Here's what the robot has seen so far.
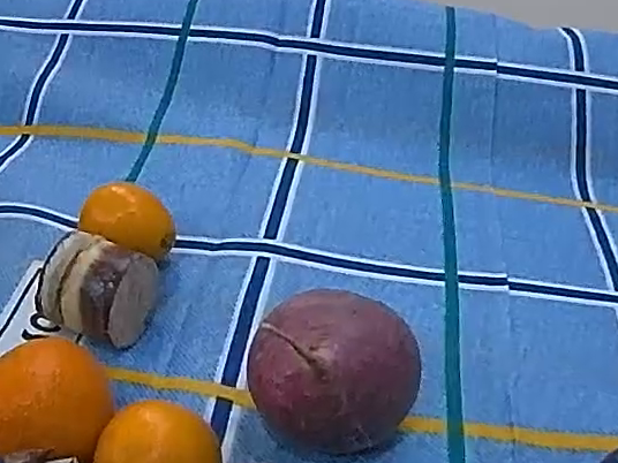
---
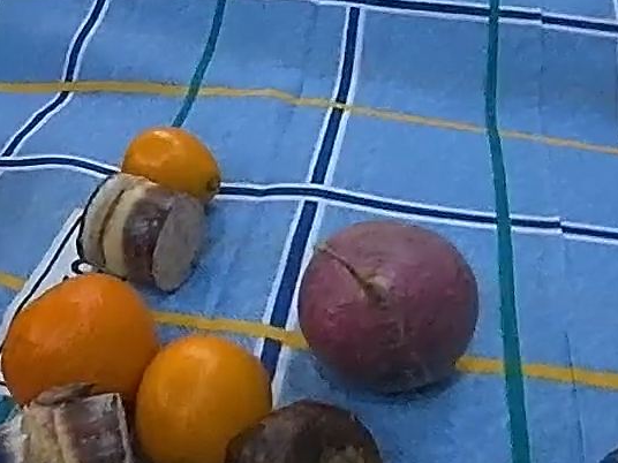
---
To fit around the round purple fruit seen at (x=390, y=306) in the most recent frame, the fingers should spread 50 mm.
